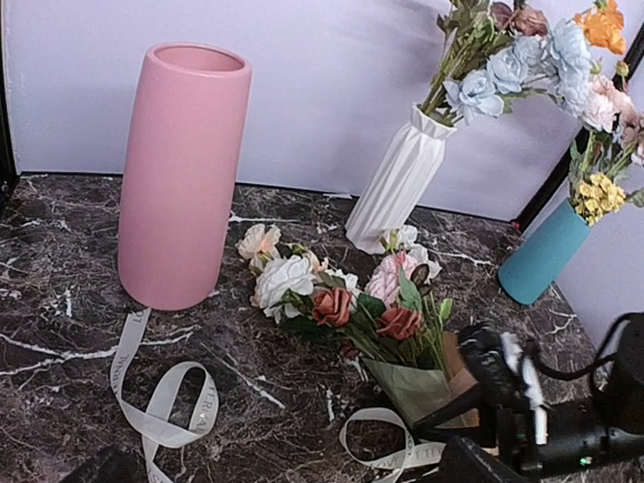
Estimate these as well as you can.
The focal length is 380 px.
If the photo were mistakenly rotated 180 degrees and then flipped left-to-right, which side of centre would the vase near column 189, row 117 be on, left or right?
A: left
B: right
A
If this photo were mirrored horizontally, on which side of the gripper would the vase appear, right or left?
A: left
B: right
B
